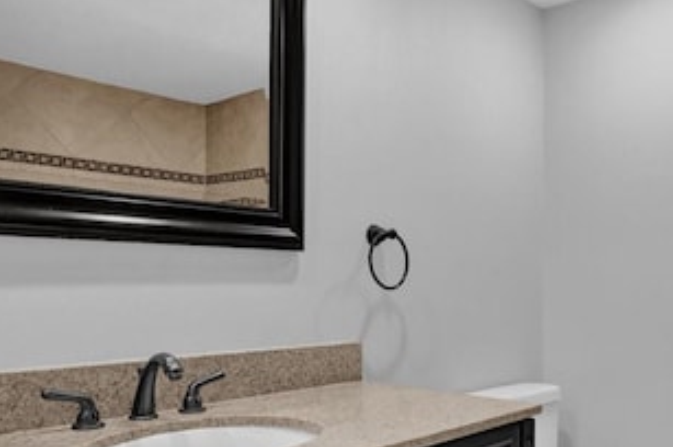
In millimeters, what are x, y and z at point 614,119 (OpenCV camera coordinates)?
(1086, -404, 2632)

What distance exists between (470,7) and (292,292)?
1.31 m

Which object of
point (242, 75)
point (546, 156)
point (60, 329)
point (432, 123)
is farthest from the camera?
point (546, 156)

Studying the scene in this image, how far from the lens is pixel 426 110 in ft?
7.64

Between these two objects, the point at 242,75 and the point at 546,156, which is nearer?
the point at 242,75

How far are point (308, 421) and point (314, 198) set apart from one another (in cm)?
73

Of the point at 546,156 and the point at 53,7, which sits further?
the point at 546,156

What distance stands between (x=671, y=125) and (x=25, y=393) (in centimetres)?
223

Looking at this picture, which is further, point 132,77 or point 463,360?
point 463,360

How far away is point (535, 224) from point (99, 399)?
6.19ft

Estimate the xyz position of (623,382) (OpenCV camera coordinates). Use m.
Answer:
(1.10, 0.61, 2.50)

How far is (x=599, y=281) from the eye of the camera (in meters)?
2.61

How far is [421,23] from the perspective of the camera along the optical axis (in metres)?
2.34

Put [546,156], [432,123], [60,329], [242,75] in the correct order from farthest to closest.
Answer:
[546,156] → [432,123] → [242,75] → [60,329]

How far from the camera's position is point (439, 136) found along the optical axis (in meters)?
2.37

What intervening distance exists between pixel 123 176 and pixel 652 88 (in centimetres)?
194

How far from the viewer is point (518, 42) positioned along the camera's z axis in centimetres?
276

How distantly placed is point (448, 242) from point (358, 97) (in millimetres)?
604

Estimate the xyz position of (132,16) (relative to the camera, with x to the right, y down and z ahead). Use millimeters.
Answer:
(-443, -454, 1651)

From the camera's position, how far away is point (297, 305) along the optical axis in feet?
6.21

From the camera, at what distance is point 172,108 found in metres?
1.69

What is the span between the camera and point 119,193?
5.14ft

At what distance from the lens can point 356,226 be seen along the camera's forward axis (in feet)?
6.77
